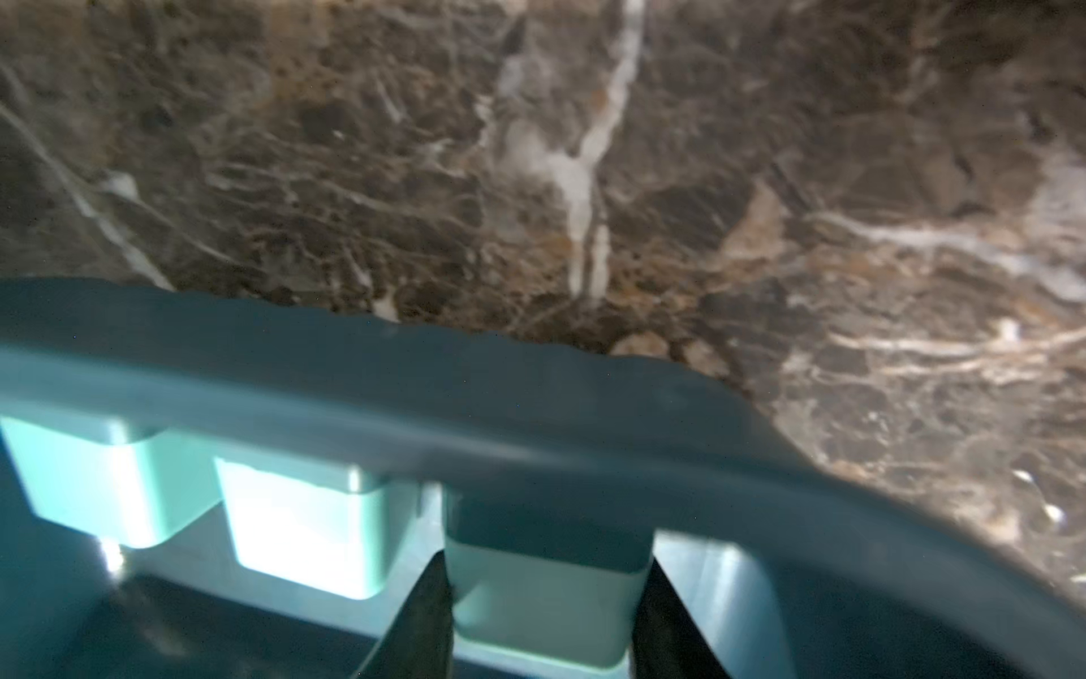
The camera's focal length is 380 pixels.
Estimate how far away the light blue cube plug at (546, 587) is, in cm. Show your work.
Real size ≈ 3.7 cm
Edge pixels: (445, 566), (637, 607)
Size in pixels = sqrt((637 - 445)^2 + (607 - 566)^2) = 196 px
Depth = focal length * real size / size in pixels = 380 * 3.7 / 196 = 7.2 cm
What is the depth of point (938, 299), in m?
0.078
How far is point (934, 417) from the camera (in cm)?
8.4
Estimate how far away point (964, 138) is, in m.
0.069
